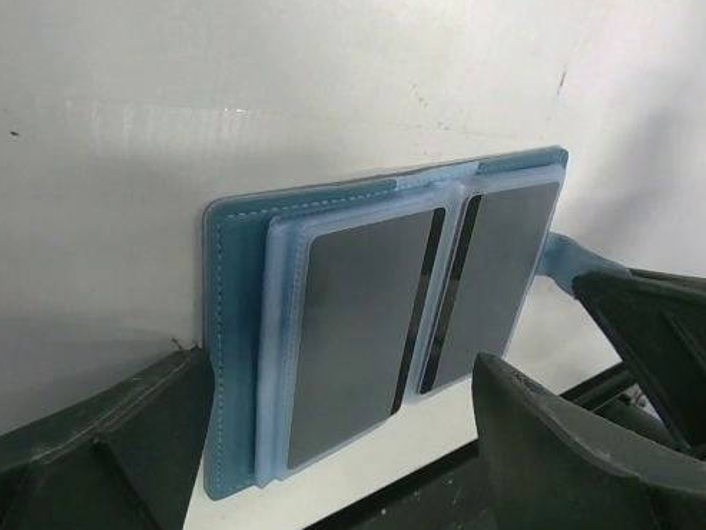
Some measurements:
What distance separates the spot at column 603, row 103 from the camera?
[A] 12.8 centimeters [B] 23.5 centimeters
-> B
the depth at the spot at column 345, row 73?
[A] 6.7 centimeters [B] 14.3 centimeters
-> B
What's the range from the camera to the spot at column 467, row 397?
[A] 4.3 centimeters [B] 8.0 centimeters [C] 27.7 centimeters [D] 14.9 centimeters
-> C
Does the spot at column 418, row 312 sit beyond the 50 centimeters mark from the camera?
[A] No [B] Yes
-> A
